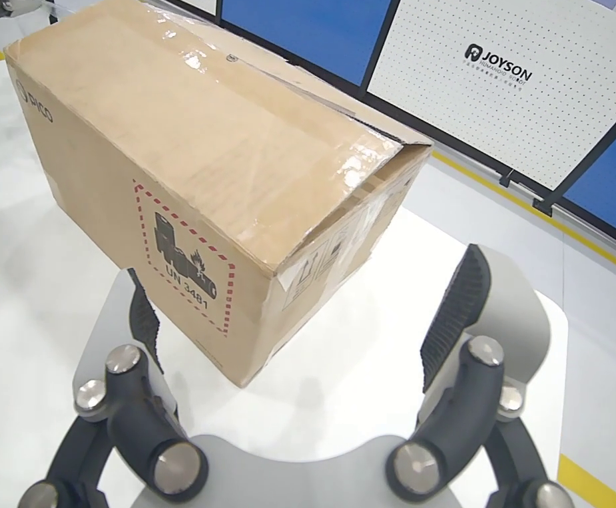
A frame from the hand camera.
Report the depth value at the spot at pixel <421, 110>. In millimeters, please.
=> It's about 2228 millimeters away.
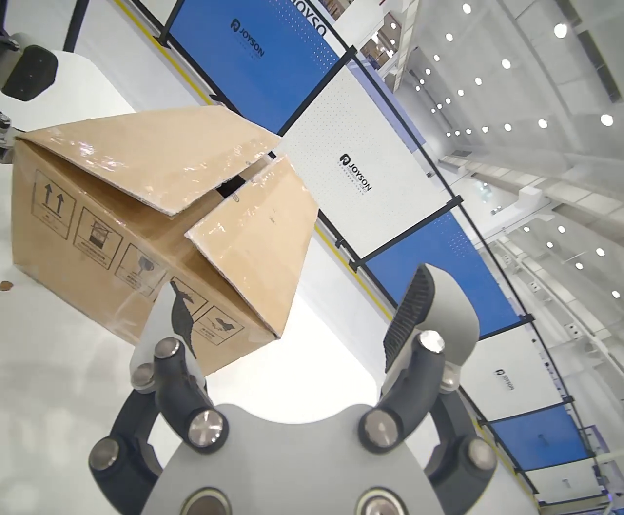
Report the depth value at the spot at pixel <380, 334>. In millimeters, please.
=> It's about 2212 millimeters away.
